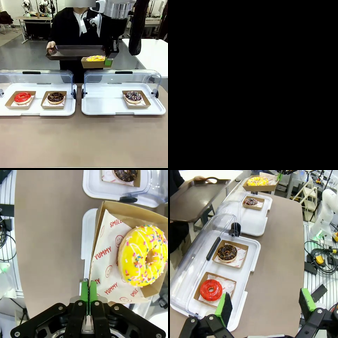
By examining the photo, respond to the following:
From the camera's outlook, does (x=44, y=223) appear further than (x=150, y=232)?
Yes

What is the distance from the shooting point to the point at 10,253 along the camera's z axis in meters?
0.591

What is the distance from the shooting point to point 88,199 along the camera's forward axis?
1.344 feet

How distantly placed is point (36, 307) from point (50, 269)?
0.738 ft

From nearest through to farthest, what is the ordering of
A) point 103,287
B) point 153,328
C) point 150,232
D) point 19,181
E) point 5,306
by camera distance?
point 153,328, point 150,232, point 103,287, point 19,181, point 5,306

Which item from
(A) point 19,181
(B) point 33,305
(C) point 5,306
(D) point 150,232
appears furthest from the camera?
(C) point 5,306

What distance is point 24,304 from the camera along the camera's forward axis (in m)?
1.615

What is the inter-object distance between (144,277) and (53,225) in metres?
0.355

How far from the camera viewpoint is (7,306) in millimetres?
1624

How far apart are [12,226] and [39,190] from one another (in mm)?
263

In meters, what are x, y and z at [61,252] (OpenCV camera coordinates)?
(-0.085, -0.005, 0.464)

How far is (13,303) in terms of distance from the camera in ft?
5.280

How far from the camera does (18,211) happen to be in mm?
398

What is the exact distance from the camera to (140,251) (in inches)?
5.85

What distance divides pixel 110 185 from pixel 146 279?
350mm

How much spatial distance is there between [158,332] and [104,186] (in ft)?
1.409

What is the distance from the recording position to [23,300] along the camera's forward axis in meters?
1.589

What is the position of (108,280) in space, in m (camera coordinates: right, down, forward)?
(0.035, 0.037, 0.174)

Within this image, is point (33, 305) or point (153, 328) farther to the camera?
point (33, 305)

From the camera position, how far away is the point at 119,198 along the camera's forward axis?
15.32 inches

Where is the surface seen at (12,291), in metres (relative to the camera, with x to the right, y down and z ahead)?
(-0.435, 0.226, 0.657)

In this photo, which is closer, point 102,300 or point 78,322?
point 78,322

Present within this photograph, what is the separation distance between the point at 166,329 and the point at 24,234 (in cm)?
120.3
